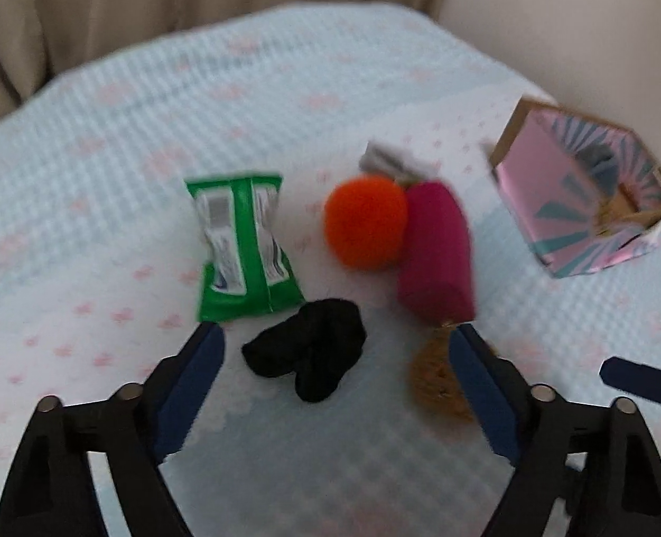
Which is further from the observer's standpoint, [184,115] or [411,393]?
[184,115]

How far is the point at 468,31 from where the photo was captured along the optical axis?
2.284ft

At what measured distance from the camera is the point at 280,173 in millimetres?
300

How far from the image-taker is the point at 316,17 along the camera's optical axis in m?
0.463

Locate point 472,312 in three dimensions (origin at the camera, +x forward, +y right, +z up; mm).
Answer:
(214, 100, -32)

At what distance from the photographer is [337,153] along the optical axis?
33.0cm

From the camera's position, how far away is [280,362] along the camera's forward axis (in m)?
0.189

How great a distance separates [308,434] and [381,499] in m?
0.064

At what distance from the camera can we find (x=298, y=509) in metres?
0.154

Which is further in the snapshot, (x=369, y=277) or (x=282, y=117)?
(x=282, y=117)

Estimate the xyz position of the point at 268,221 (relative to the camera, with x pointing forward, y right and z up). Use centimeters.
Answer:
(22.7, -4.4, 3.3)

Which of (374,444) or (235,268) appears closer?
(374,444)

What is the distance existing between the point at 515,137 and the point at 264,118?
288 mm

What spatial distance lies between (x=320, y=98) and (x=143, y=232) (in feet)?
0.931

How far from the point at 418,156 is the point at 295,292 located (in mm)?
230

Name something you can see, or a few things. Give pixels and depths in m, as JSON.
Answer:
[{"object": "brown fuzzy toy", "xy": [436, 376], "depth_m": 0.188}, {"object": "black sock", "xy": [309, 355], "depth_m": 0.192}, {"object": "green tissue pack", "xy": [243, 247], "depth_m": 0.210}, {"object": "magenta block", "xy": [436, 255], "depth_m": 0.201}, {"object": "orange pompom", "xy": [367, 223], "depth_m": 0.229}, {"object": "pink patterned box", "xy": [586, 202], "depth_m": 0.215}]

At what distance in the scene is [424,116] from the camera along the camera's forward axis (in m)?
0.410

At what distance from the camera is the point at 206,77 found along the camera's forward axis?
1.207ft
